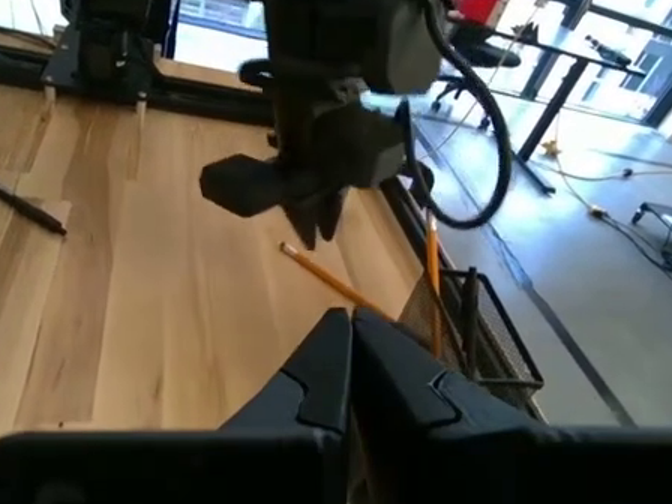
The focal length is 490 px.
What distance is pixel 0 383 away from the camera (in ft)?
0.981

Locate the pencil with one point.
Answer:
(335, 281)

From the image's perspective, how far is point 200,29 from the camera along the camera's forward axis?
319.0 cm

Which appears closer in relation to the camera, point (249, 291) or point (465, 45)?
point (249, 291)

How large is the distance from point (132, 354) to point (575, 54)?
269.6 cm

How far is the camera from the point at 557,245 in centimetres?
252.6

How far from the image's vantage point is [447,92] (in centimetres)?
355.3

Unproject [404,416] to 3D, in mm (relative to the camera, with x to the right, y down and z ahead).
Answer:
(9, 23, 68)

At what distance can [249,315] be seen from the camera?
0.410 m

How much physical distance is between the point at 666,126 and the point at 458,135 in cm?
261.7

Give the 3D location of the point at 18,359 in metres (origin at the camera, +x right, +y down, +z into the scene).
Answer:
(-0.212, 0.072, 0.315)

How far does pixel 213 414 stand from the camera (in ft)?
1.089

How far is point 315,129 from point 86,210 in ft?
0.811

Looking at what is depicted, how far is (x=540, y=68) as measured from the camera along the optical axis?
376.1cm

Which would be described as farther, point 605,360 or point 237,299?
point 605,360

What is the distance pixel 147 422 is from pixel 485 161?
302.2 centimetres

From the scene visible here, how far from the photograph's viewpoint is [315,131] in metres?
0.336

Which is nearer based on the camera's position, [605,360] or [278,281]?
[278,281]
